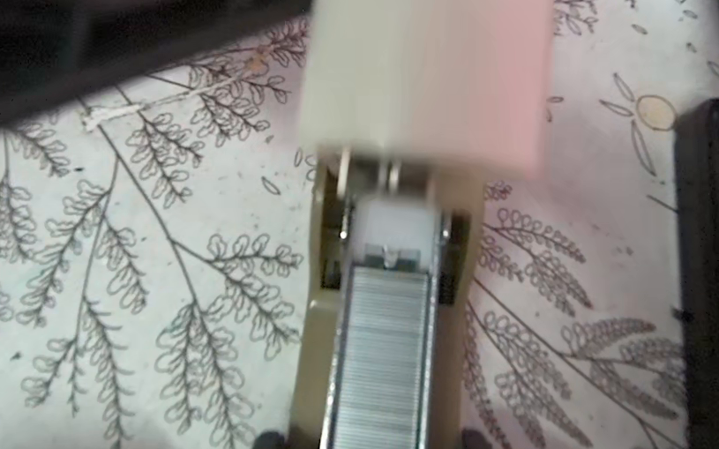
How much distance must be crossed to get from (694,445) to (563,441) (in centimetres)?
2.2

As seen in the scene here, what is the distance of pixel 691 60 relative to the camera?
0.128 m

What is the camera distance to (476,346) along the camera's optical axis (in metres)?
0.112

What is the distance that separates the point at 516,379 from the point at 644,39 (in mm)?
77

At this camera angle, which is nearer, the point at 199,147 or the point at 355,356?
the point at 355,356

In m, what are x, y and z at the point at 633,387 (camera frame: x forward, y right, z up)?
(0.110, 0.049, -0.027)

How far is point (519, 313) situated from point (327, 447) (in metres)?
0.043

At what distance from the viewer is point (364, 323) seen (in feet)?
0.311

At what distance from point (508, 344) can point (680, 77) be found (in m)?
0.069

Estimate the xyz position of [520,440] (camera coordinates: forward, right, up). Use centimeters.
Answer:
(10.8, 2.8, -3.4)

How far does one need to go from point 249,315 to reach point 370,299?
0.029m

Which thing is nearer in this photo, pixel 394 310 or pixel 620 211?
pixel 394 310

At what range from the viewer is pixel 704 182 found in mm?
113

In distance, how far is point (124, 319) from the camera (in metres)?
0.114

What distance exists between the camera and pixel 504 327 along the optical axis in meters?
0.113

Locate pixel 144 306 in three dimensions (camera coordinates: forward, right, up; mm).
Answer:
(114, -40, -13)

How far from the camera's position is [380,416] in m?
0.092

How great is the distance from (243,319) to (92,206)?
0.037 meters

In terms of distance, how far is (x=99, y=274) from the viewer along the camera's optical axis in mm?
116

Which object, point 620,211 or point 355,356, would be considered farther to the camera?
point 620,211

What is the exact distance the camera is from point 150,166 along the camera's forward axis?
0.400ft
